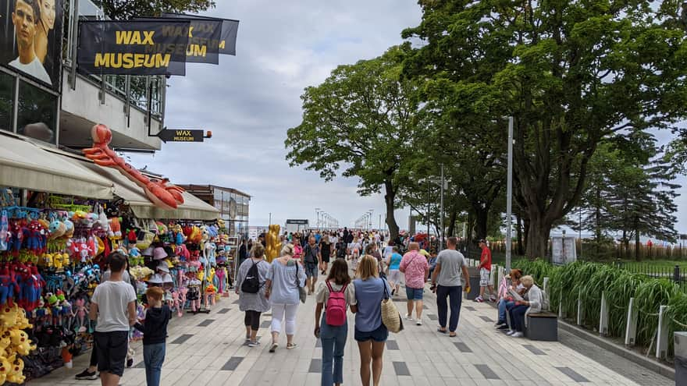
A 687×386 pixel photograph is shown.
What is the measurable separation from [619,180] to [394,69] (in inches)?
741

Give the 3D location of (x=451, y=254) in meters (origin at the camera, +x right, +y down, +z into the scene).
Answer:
(2.05, 1.17, 10.55)

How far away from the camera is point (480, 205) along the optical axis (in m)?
40.0

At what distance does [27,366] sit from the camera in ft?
23.1

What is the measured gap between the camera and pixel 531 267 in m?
14.7

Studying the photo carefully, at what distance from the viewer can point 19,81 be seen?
1034 centimetres

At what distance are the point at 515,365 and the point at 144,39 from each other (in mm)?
9581

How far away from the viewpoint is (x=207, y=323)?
38.7ft

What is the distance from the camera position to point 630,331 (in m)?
9.69

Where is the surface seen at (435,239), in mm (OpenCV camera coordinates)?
(8116, 4075, 49312)

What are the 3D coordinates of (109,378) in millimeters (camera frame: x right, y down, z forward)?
(-2407, 1913, 5738)

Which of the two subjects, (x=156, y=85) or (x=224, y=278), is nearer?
(x=224, y=278)

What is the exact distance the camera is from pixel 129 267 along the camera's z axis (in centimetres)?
912

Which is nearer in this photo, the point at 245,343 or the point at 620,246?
the point at 245,343

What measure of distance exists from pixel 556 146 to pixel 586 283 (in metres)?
14.3

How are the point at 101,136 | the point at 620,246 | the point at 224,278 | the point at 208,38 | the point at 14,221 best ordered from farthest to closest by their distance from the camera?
the point at 620,246, the point at 224,278, the point at 208,38, the point at 101,136, the point at 14,221

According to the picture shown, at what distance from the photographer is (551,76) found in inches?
854

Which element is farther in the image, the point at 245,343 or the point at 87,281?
the point at 245,343

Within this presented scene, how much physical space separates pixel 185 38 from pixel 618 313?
10.2 meters

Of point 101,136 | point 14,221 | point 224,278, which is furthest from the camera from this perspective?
point 224,278

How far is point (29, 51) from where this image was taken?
10336 millimetres

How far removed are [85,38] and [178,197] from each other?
4576 millimetres

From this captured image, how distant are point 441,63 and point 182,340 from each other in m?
18.6
